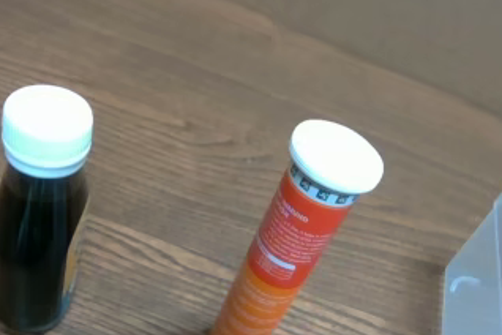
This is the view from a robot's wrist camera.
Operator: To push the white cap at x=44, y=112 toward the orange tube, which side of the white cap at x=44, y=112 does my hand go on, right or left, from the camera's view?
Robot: left
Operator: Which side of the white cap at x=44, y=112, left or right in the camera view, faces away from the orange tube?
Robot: left
